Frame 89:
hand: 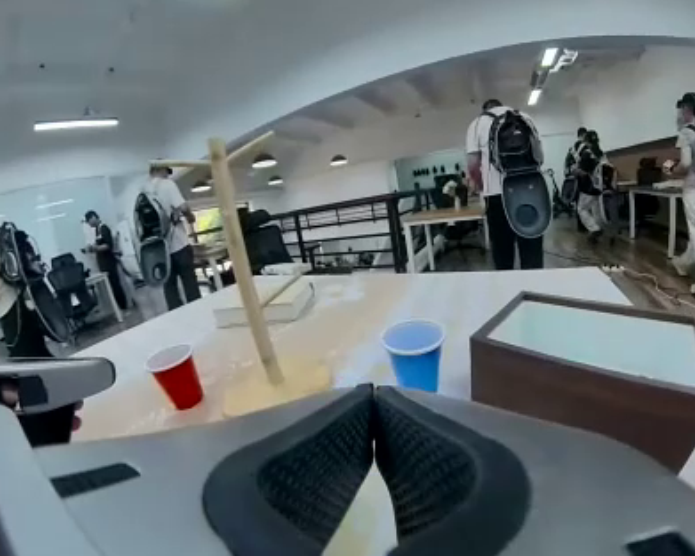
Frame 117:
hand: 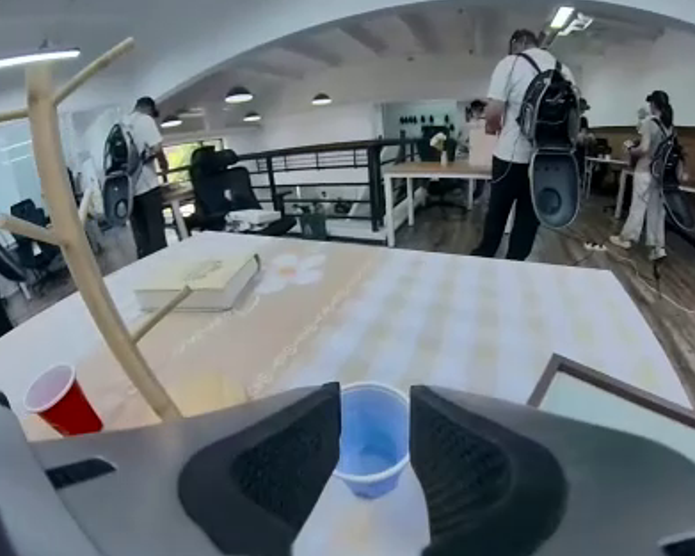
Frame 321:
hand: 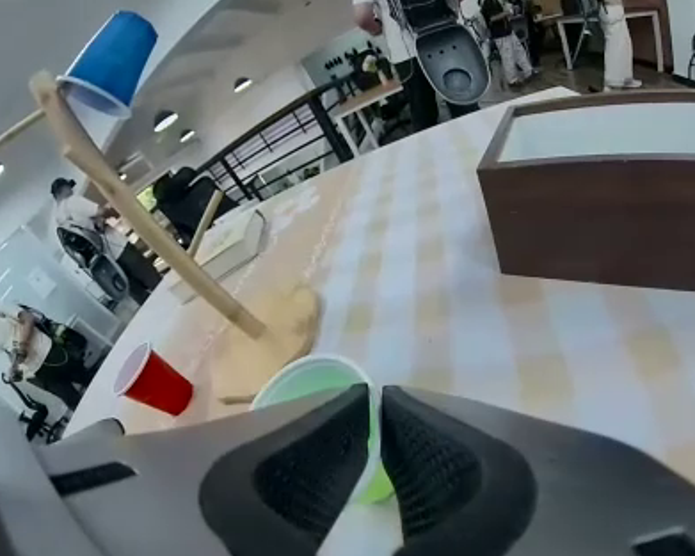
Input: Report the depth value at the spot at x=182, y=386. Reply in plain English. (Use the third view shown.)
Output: Along the camera's viewing axis, the spot at x=182, y=386 is 0.3 metres out.
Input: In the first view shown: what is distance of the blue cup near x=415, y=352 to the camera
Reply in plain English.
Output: The z-distance from the camera to the blue cup near x=415, y=352 is 0.3 metres.
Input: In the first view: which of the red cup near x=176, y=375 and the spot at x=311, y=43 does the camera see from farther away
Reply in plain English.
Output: Of the pair the red cup near x=176, y=375 and the spot at x=311, y=43, the one farther out is the spot at x=311, y=43.
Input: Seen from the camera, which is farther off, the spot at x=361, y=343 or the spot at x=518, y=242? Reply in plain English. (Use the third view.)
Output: Checking the spot at x=361, y=343 against the spot at x=518, y=242, the farther from the camera turns out to be the spot at x=361, y=343.
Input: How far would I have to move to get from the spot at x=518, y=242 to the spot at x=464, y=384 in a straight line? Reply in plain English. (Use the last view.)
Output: Measured in 3D, the distance from the spot at x=518, y=242 to the spot at x=464, y=384 is 0.1 metres.
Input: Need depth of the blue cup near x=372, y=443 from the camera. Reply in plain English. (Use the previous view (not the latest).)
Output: The blue cup near x=372, y=443 has a depth from the camera of 0.2 metres.
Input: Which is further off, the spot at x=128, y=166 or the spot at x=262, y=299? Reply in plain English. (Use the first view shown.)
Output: Between the spot at x=128, y=166 and the spot at x=262, y=299, the more distant from the lens is the spot at x=128, y=166.
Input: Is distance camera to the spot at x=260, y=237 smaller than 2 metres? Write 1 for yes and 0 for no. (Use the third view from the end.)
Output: 0
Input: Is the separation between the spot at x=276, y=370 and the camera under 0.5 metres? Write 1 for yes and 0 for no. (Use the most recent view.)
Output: 1
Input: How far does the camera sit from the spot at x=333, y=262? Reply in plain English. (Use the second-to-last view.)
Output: The spot at x=333, y=262 appears at a camera distance of 0.6 metres.
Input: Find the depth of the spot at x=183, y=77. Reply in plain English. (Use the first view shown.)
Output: The distance between the lens and the spot at x=183, y=77 is 3.6 metres.
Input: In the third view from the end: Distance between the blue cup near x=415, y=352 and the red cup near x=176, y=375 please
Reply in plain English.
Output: Going straight from the blue cup near x=415, y=352 to the red cup near x=176, y=375 covers 0.3 metres.
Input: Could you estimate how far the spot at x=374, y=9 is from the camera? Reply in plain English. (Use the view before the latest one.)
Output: By my estimate, the spot at x=374, y=9 is 1.9 metres from the camera.
